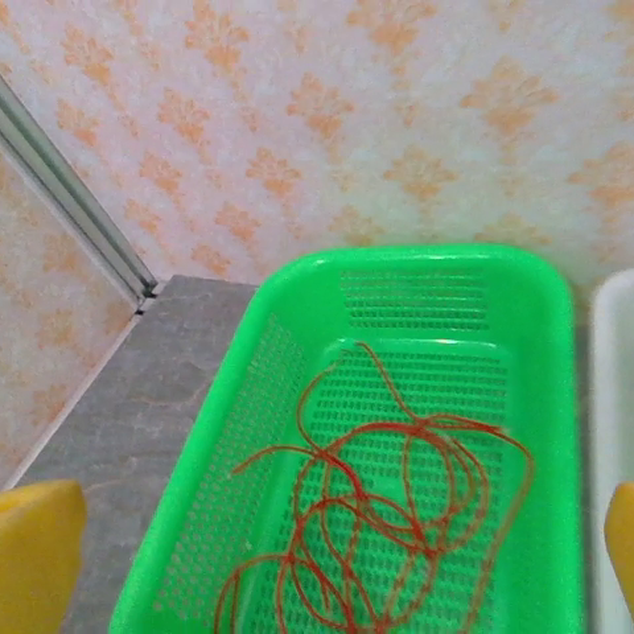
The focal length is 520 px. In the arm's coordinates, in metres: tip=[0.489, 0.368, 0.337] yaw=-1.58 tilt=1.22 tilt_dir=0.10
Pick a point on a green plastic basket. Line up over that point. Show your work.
Green plastic basket: pixel (468, 322)
Where the gripper would land: below the image
Error right in the image ~ 0.033 m
Error up in the image ~ 0.278 m
Image right, in the arm's axes = (cos(yaw), sin(yaw)) = (cos(-1.58), sin(-1.58)) = (-0.009, -1.000)
Image up, in the arm's axes = (-sin(yaw), cos(yaw)) = (1.000, -0.009)
Move = error right * image right + error up * image up = 0.033 * (-0.009, -1.000) + 0.278 * (1.000, -0.009) = (0.278, -0.036) m
New position = tip + move = (0.489, 0.368) + (0.278, -0.036) = (0.767, 0.332) m
Length of the move = sqrt(0.278**2 + (-0.036)**2) = 0.280 m
Lined up to begin with (within 0.02 m)? 0.280 >= 0.02, so no
